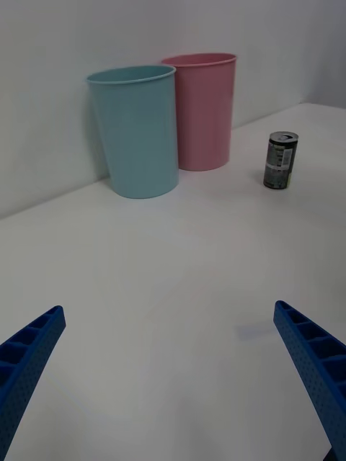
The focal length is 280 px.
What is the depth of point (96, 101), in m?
0.462
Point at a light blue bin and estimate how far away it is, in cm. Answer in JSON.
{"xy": [136, 119], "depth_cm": 46.3}
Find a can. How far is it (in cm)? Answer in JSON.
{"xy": [281, 149], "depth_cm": 51.8}
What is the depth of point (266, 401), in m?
0.258
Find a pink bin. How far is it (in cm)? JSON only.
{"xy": [203, 90], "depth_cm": 54.6}
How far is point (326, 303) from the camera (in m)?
0.341
